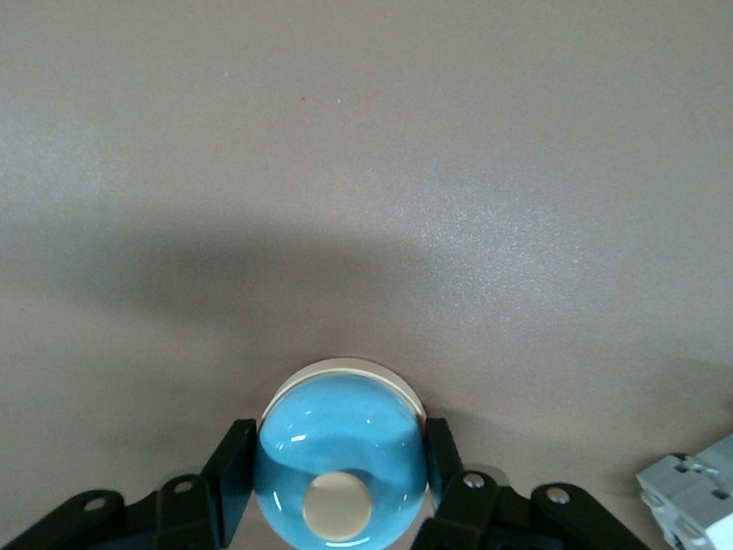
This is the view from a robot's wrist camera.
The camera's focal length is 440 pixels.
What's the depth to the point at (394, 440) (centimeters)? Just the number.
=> 13.2
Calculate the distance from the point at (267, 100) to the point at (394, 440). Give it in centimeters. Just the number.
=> 12.3
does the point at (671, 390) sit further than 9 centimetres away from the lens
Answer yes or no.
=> Yes.
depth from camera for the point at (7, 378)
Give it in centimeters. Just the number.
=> 16.1
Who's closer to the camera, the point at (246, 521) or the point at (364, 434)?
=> point at (364, 434)
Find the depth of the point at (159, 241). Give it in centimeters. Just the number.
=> 15.9
